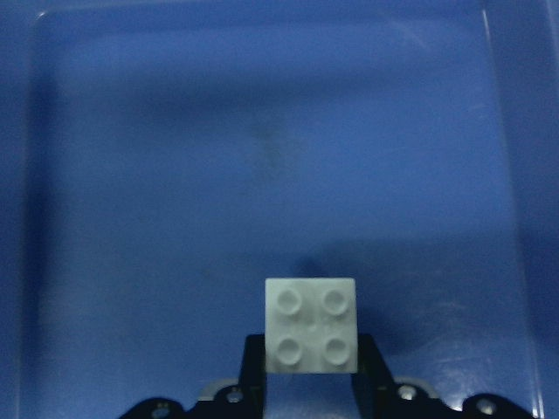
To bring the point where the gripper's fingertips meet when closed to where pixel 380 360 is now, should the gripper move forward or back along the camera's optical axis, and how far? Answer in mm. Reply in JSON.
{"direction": "back", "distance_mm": 25}

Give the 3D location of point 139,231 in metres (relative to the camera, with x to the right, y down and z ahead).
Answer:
(-0.062, 0.010, 0.174)

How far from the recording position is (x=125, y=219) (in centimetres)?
17.5

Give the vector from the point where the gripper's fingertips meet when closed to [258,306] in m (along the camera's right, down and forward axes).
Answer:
(-0.022, -0.017, 0.009)

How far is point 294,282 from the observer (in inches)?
5.55

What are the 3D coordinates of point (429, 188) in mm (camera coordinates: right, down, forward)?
(64, -9, 177)

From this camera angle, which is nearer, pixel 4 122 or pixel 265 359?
pixel 265 359

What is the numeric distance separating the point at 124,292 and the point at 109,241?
0.02 m

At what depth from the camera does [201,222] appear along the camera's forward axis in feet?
0.57

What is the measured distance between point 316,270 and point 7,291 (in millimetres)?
129

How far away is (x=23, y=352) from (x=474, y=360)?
187 mm

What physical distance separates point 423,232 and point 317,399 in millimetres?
82

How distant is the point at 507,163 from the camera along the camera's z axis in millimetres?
179

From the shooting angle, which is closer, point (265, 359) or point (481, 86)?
point (265, 359)

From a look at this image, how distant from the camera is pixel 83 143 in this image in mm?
180

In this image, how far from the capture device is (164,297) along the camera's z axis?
0.17m

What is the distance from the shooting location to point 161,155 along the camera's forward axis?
0.18m

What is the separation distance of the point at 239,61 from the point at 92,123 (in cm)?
7.2

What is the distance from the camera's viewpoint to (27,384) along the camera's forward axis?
16.5 centimetres

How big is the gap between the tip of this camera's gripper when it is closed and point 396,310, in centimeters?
4.0

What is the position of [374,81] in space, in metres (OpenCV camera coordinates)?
(0.042, -0.058, 0.185)

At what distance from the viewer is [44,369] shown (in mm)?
166

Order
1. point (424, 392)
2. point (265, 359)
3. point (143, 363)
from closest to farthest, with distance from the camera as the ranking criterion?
point (424, 392)
point (265, 359)
point (143, 363)

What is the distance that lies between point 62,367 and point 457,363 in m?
0.16

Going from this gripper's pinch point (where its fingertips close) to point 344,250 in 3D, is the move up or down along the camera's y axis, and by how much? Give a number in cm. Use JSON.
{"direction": "up", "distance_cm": 4.1}

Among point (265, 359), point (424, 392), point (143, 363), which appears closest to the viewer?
point (424, 392)

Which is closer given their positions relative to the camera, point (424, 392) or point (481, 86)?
point (424, 392)
